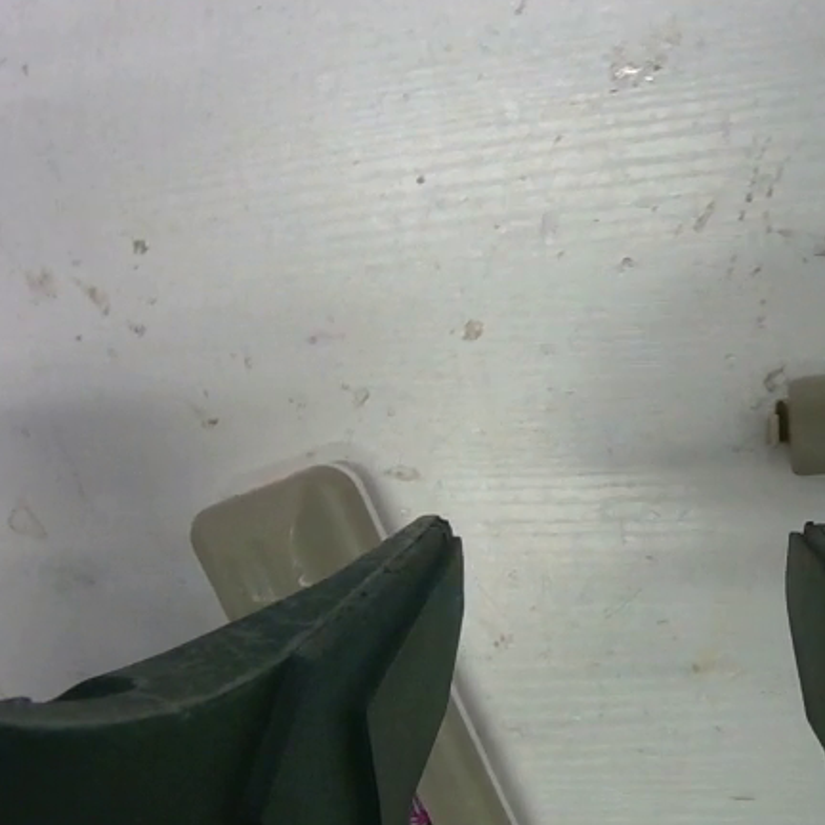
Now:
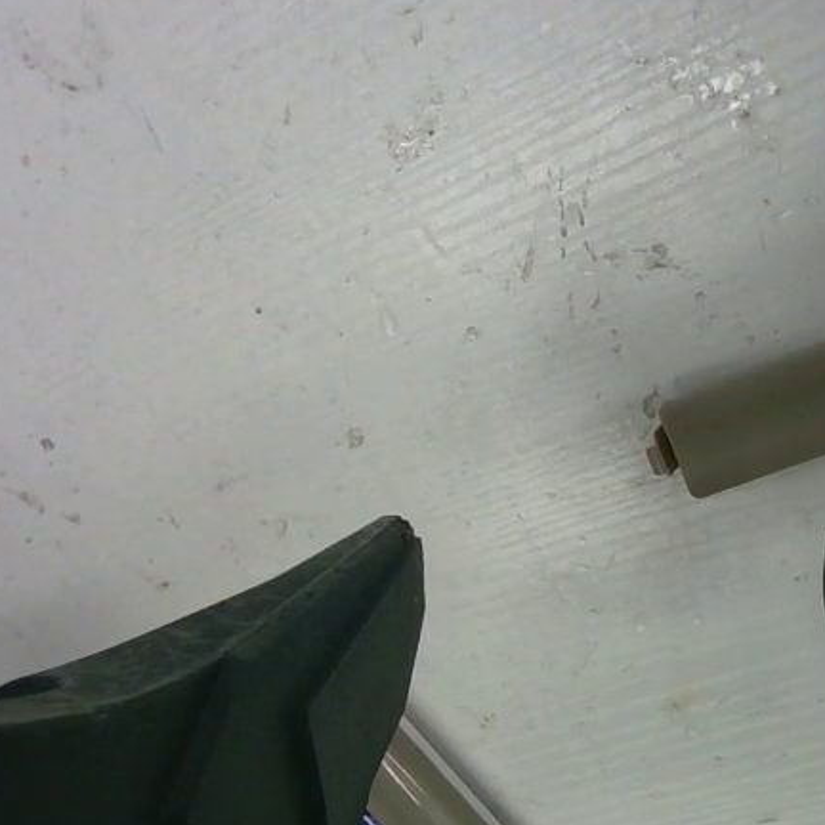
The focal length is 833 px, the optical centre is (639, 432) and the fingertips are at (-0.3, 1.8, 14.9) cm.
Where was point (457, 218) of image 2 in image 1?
[652, 153]
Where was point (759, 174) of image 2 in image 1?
out of view
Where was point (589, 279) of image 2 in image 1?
[757, 248]
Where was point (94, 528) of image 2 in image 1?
[157, 345]
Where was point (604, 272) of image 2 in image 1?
[774, 245]
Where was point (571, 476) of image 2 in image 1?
[675, 424]
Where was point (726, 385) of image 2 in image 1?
out of view
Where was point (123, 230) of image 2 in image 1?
[308, 60]
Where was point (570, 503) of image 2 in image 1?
[663, 448]
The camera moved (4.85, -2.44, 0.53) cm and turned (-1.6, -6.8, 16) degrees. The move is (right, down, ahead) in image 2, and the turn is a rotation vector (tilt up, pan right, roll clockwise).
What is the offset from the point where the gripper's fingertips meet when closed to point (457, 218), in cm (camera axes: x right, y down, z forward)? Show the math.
In image 1: (652, 153)
Lens distortion: small
Without the rotation = (652, 153) rotated by (1.6, 6.8, -16) degrees = (669, 120)
Shift in x = 669 − 457 = 212 px
Pixels from centre = 669 − 639 = 30 px
Depth = (focal length × move right − pixels from centre × move ahead) / shift = (833 × 4.85 − 30 × 0.53) / 212 = (4040.05 − 15.9) / 212 = 4024.15 / 212 = 19.0 cm
Right of the camera = (x − centre x) × depth / focal length = (457 − 639) × 19.0 / 833 = -4.2 cm
Down from the camera = (y − centre y) × depth / focal length = (218 − 432) × 19.0 / 833 = -4.9 cm
Offset = (right, down, depth) − fingertips = (-4.2, -4.9, 19.0) − (-0.3, 1.8, 14.9) = (-3.9, -6.7, 4.1) cm
Between the fingers? no
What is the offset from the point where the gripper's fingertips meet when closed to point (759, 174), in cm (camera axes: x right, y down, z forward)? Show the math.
In image 1: out of view, so can't triangulate
Depth by eye ≈ 17.5 cm
Right of the camera = (x − centre x) × depth / focal length = (759 − 639) × 17.5 / 833 = 2.5 cm
Down from the camera = (y − centre y) × depth / focal length = (174 − 432) × 17.5 / 833 = -5.4 cm
Offset = (right, down, depth) − fingertips = (2.5, -5.4, 17.5) − (-0.3, 1.8, 14.9) = (2.8, -7.2, 2.6) cm
Between the fingers? no
